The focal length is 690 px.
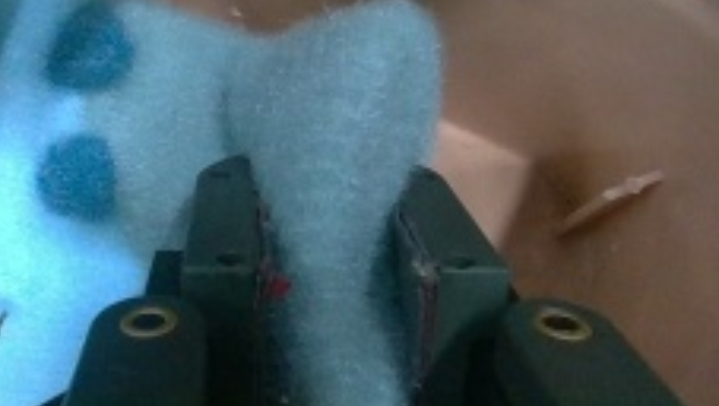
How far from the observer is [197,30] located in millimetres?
99

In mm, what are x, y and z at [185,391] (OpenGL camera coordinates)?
(-15, -17, -59)

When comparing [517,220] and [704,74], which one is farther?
[517,220]

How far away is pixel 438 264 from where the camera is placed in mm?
76

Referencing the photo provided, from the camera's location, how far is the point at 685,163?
0.113 m

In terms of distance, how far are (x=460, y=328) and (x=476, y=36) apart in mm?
65

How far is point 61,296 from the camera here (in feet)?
0.307

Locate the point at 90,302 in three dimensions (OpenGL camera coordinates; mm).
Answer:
(-39, -14, -95)

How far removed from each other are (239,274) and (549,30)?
68 millimetres

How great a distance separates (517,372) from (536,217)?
0.318ft

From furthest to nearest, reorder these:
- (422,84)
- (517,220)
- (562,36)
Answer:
1. (517,220)
2. (562,36)
3. (422,84)

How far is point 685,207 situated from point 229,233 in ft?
0.244

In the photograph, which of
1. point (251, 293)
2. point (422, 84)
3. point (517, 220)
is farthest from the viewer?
point (517, 220)

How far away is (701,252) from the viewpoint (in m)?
0.109

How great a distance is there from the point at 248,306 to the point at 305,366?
0.013 m

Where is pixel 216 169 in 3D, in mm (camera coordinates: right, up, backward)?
(-20, 5, -94)

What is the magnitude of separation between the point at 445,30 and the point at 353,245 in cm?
6.0

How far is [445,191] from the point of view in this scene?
0.305 ft

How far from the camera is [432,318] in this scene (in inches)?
3.02

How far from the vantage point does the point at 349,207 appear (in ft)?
0.283

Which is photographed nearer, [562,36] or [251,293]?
[251,293]

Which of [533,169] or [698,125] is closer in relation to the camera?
[698,125]

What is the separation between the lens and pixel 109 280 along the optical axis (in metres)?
0.095
